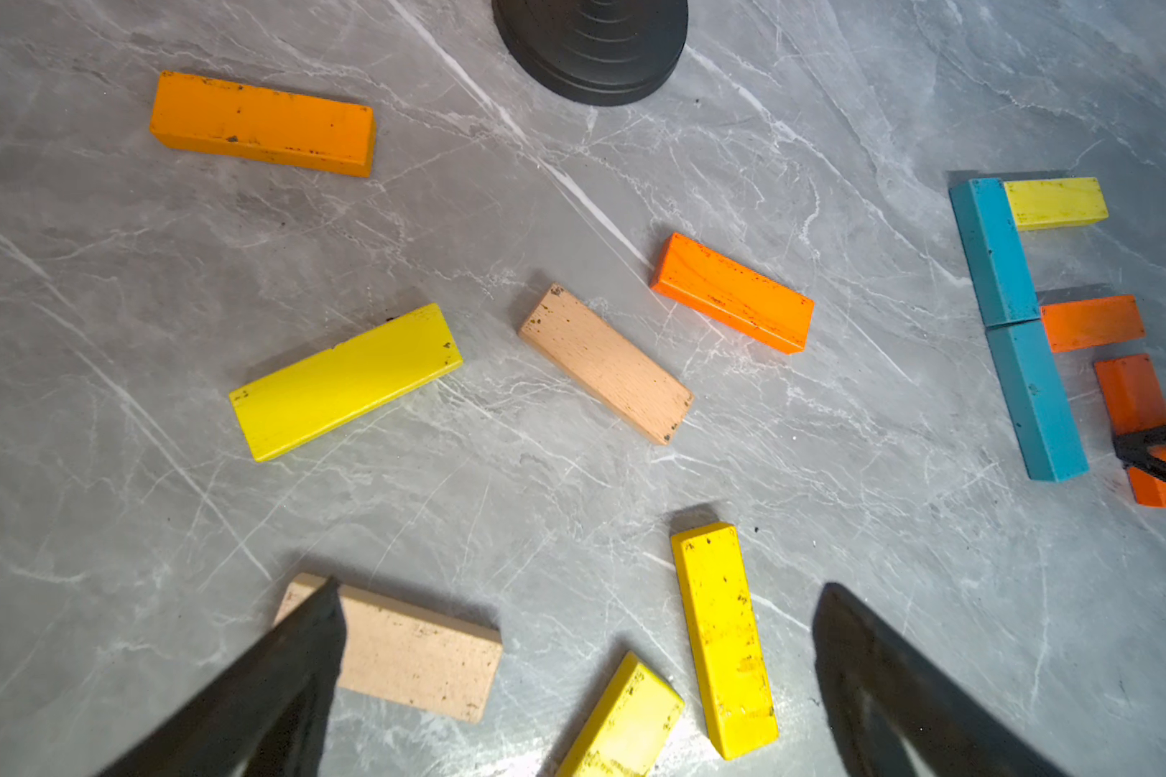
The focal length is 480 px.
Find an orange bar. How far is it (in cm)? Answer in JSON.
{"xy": [1089, 323], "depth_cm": 31.7}
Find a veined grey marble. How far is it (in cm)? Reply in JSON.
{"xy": [907, 51], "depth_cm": 34.1}
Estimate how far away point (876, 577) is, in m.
0.26
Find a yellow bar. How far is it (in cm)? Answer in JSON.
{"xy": [289, 407], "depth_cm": 19.9}
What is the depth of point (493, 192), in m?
0.25
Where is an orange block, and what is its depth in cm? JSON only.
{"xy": [701, 278], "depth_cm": 25.5}
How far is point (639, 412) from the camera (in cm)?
23.3
